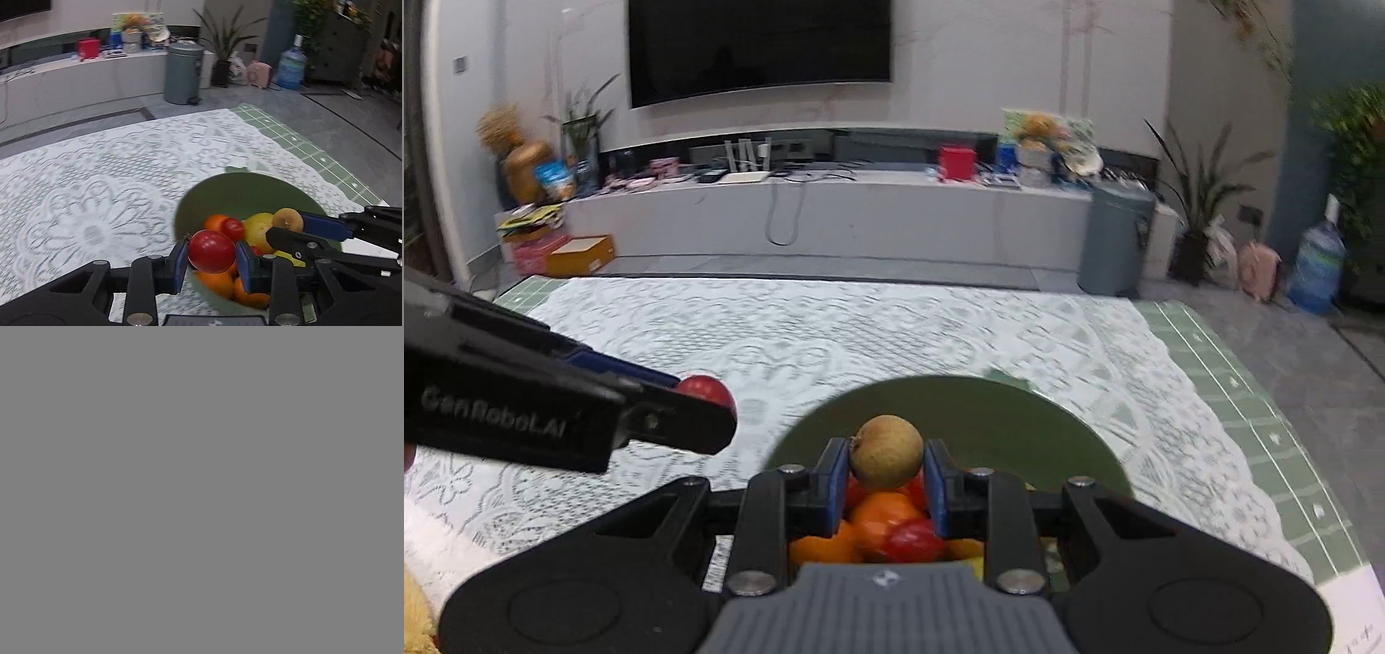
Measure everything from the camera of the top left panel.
Relative to the camera, is the brown fruit at (287, 219) farther off than the orange fruit at (215, 222)? Return a boolean. false
Given the small red tomato at (233, 229) and the grey bin at (184, 74), return the one farther from the camera. the grey bin
The green bowl at (213, 194) or pixel (123, 147): which one is nearer the camera? the green bowl at (213, 194)
How far is the small red tomato at (233, 229) to the brown fruit at (287, 219)? 11 cm
If you stretched a string from the green bowl at (213, 194) straight to the large yellow fruit at (257, 228), how long would it be? 7 cm
Which of the green checked underlay at (308, 150) or the large yellow fruit at (257, 228) is the shorter distance from the camera? the large yellow fruit
